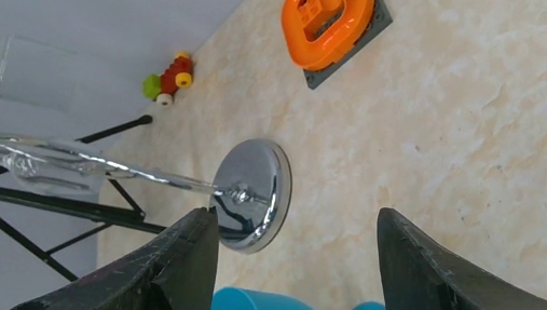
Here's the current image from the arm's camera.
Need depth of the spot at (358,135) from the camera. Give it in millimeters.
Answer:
The spot at (358,135) sits about 499 millimeters away.
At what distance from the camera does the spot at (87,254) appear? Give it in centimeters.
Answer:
The depth is 100.1 centimeters.
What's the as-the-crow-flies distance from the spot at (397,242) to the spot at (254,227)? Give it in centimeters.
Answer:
Estimated: 46.3 centimeters.
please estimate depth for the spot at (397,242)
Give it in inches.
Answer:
The camera is 4.5 inches from the spot at (397,242).
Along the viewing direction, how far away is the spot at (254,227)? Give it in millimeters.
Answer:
It's about 571 millimeters away.
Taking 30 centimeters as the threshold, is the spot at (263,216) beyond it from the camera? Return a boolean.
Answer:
true
